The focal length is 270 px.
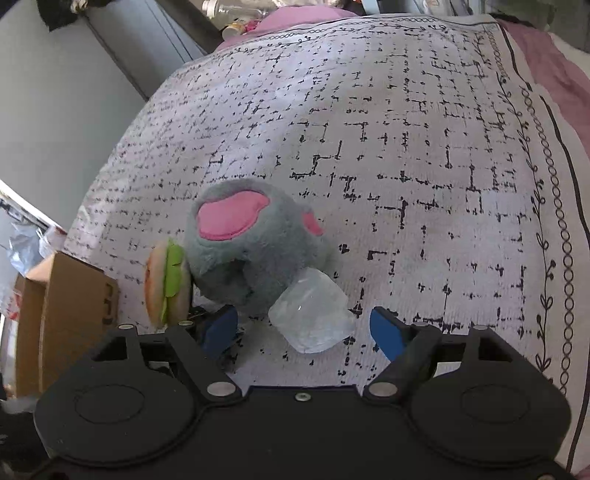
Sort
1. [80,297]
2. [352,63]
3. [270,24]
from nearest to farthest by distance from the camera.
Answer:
[80,297] → [352,63] → [270,24]

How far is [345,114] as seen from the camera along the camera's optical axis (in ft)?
0.85

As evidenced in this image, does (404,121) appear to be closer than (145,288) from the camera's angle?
No

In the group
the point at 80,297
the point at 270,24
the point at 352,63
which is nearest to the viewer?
the point at 80,297

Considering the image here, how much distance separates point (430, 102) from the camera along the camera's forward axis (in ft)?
0.77

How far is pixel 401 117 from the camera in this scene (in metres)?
0.23

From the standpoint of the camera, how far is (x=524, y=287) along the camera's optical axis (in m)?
0.14

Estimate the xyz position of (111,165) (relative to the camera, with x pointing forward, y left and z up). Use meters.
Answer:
(0.428, 0.375, 0.153)

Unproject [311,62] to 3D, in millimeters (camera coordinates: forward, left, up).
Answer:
(344, -12, 267)

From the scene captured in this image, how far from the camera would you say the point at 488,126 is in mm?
203

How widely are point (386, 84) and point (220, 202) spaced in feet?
0.77

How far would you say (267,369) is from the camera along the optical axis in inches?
6.92

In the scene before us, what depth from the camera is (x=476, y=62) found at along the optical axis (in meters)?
0.25

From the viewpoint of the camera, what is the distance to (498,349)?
0.217 feet

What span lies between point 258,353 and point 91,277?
0.21 meters

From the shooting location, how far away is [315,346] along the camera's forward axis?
0.490ft

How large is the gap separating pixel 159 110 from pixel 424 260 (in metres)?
0.54

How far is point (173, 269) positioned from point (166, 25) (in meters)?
1.37

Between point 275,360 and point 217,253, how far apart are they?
85 millimetres

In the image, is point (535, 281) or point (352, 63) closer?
point (535, 281)

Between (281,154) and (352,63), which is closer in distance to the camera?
(281,154)

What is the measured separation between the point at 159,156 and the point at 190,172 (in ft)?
0.38

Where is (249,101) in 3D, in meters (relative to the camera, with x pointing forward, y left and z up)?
(0.348, 0.076, 0.200)
